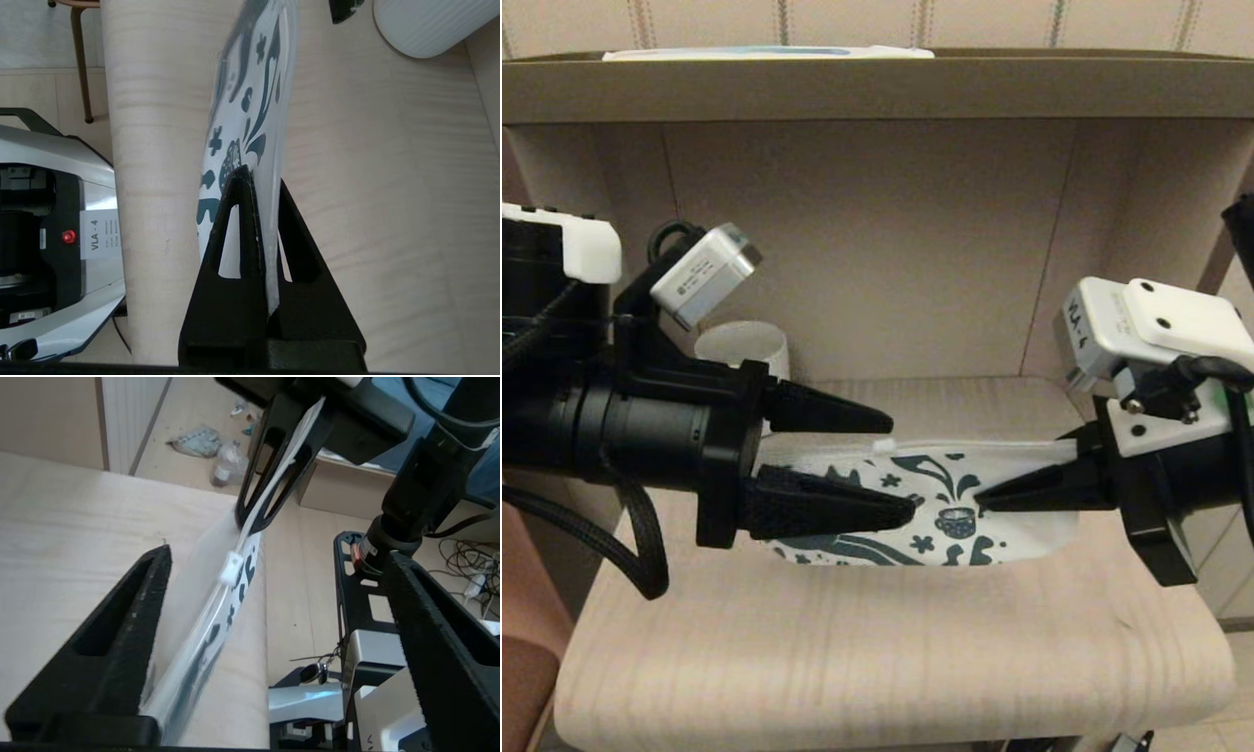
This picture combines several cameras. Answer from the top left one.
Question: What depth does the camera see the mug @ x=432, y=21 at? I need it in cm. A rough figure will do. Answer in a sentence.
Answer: Along the camera's viewing axis, the mug @ x=432, y=21 is 30 cm out.

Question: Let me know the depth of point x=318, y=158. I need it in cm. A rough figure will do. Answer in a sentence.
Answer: In this image, the depth of point x=318, y=158 is roughly 28 cm.

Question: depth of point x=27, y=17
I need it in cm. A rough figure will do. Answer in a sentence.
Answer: The camera is separated from point x=27, y=17 by 110 cm.

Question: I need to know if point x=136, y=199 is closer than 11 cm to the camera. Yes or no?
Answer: No.

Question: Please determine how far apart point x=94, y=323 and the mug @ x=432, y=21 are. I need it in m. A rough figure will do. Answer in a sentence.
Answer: Between point x=94, y=323 and the mug @ x=432, y=21, the distance is 0.75 m.

